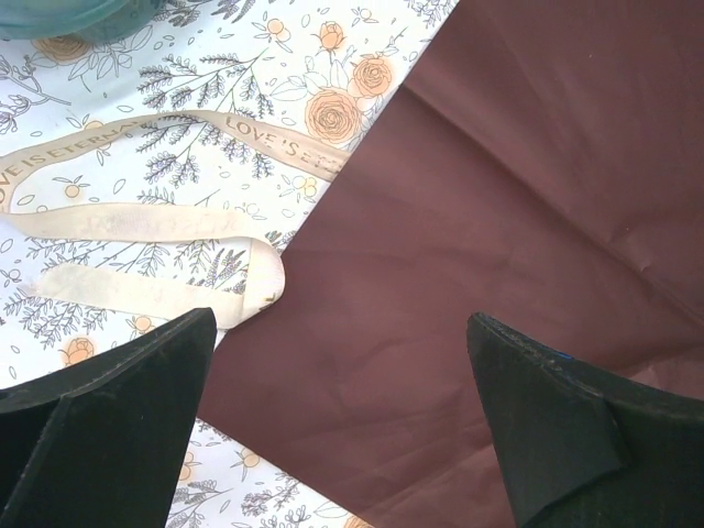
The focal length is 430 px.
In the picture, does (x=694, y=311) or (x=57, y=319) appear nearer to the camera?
(x=57, y=319)

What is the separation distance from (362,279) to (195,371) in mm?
186

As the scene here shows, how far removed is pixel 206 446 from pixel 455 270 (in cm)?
21.6

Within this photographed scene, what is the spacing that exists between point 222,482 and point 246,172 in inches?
8.49

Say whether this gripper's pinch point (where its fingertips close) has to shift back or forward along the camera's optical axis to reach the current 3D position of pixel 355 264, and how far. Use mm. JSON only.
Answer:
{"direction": "forward", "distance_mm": 156}

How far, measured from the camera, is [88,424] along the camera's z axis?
0.08 metres

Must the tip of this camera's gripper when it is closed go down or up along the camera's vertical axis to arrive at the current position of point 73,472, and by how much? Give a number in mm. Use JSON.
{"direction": "down", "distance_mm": 17}

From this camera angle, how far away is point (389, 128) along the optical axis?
30.5 cm

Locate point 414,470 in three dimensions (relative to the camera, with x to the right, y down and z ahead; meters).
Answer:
(0.052, 0.149, 0.317)

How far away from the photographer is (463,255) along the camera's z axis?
317mm

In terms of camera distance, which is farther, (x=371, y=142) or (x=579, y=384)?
(x=371, y=142)

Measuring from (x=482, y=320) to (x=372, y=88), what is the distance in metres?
0.22

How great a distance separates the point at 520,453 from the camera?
10.5cm

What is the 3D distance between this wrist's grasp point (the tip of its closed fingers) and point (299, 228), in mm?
159

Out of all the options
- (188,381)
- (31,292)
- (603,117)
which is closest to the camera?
(188,381)

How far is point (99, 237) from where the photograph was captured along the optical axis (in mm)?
281

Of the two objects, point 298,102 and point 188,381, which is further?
point 298,102

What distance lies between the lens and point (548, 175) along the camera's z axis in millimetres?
323

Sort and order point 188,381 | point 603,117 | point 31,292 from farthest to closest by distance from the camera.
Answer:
point 603,117, point 31,292, point 188,381

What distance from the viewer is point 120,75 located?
28.0cm

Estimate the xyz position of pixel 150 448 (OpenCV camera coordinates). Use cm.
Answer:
(-4.6, 4.3, 10.2)

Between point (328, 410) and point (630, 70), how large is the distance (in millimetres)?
345

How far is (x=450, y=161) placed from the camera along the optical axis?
0.31m

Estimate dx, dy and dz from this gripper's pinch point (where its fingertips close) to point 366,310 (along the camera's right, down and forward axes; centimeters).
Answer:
(1.8, 1.2, 15.9)

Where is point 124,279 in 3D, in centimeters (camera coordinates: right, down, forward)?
(-14.5, 0.8, 28.5)

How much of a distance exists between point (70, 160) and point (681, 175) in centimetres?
45.0

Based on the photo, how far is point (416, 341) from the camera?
31.4cm
